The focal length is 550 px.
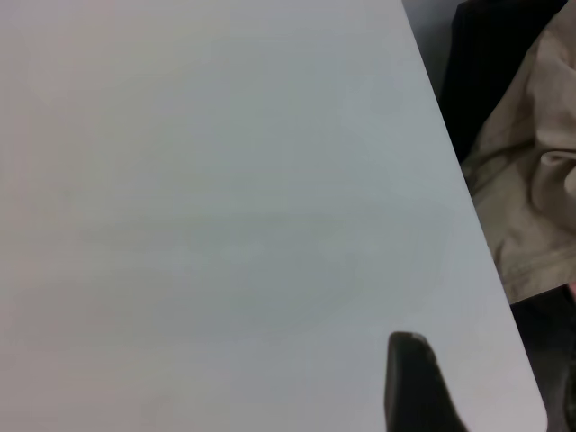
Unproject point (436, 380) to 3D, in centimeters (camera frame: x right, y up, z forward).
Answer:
(2.8, -2.9, 10.2)

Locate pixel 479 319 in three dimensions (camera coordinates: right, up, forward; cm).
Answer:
(18.2, -9.1, 51.2)

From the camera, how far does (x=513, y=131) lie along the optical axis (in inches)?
33.04

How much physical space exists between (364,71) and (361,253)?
0.830 ft

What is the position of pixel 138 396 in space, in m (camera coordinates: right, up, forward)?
(-0.121, -0.147, 0.460)

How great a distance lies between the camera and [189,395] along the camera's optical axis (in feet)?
1.52

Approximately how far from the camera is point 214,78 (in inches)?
25.73

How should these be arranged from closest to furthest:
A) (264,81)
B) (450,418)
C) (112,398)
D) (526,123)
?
(450,418)
(112,398)
(264,81)
(526,123)

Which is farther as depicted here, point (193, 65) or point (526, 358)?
point (193, 65)

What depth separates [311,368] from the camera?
480mm

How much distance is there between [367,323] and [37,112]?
0.42 metres

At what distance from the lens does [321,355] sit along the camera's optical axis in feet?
1.59

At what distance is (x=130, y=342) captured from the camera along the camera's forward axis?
0.48 meters

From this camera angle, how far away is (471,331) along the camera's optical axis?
505 mm

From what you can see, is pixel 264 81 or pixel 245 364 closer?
pixel 245 364

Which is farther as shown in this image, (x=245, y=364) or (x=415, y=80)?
(x=415, y=80)

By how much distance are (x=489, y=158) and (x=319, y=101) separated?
1.258 ft

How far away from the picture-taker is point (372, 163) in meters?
0.60

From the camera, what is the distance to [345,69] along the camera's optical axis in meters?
0.67

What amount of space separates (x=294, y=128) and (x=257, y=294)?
208 millimetres

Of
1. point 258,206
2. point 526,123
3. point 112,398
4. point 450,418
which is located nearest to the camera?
point 450,418

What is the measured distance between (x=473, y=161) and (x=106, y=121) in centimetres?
59.5

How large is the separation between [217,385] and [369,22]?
50.1cm
